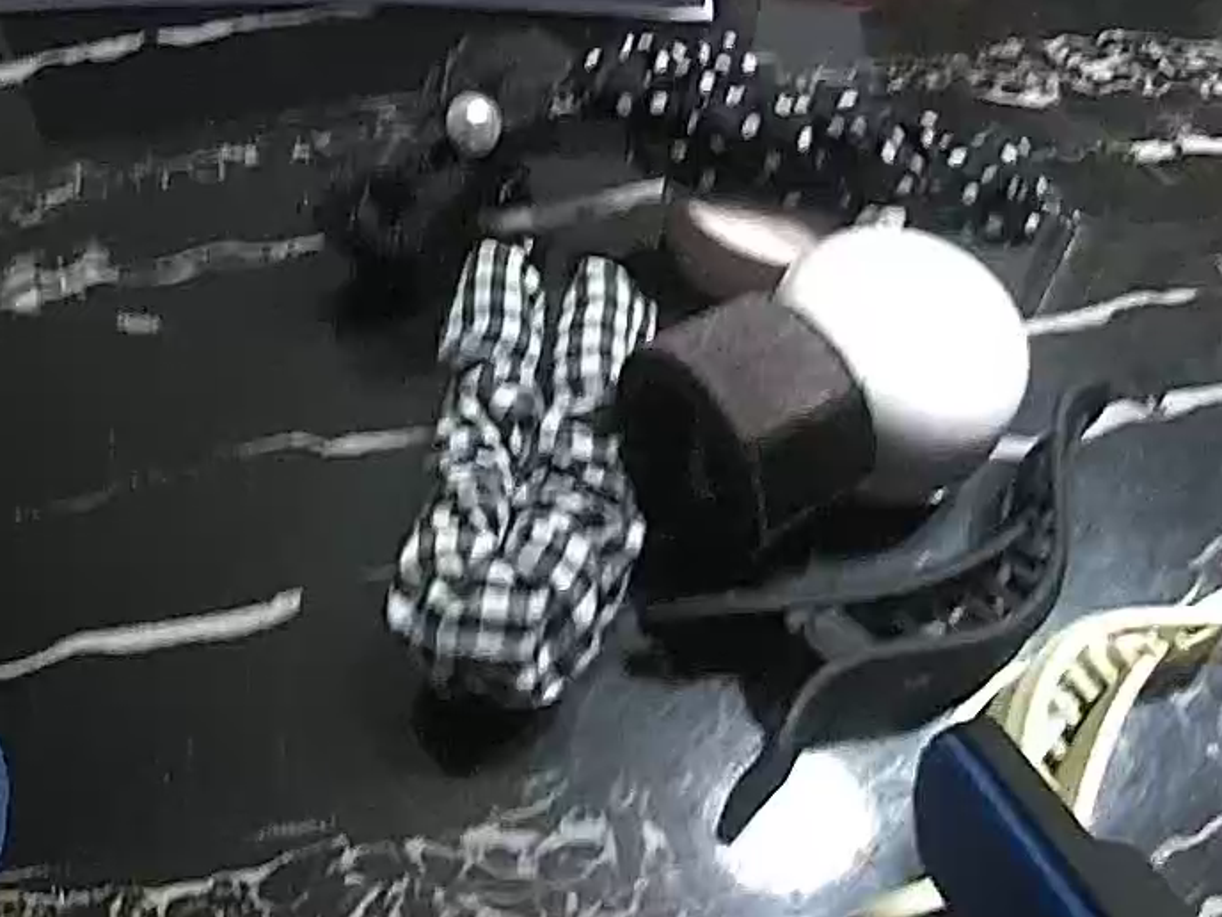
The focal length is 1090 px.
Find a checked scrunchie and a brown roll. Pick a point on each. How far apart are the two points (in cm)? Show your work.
Checked scrunchie: at (528, 466), depth: about 18.1 cm
Brown roll: at (741, 422), depth: about 16.2 cm
Difference in the image plane: about 3.2 cm
Depth difference = 18.1 - 16.2 = 1.9 cm
Straight-line distance = sqrt(difference in the image plane^2 + depth difference^2) = sqrt(3.2^2 + 1.9^2) = 3.7 cm
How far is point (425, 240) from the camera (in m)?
0.215
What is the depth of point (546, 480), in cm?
17.8
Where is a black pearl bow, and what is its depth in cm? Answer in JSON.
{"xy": [430, 164], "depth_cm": 21.3}
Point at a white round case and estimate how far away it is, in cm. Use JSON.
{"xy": [919, 350], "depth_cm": 17.6}
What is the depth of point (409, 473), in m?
0.207
